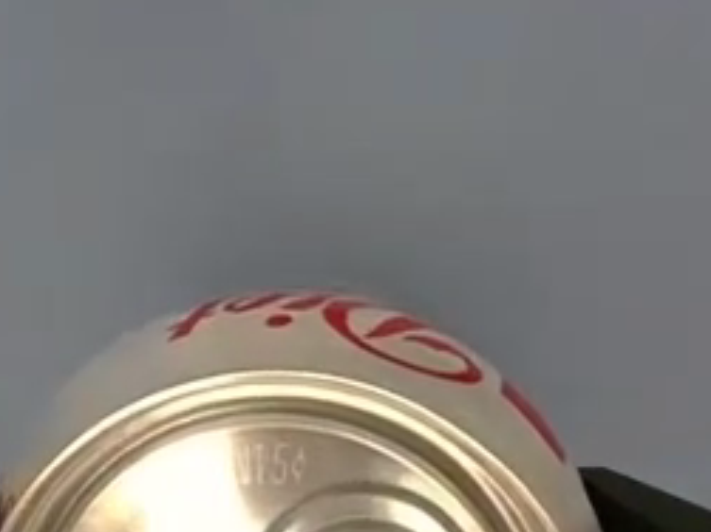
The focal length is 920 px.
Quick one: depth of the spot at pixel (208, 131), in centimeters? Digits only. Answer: 21.0
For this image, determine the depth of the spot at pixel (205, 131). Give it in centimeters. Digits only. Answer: 21.0
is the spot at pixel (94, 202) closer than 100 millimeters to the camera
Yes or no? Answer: no
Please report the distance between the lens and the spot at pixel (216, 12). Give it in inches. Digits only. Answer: 8.4
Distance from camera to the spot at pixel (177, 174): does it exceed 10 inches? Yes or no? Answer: no
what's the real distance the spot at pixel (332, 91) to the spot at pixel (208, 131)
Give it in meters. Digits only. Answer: 0.029
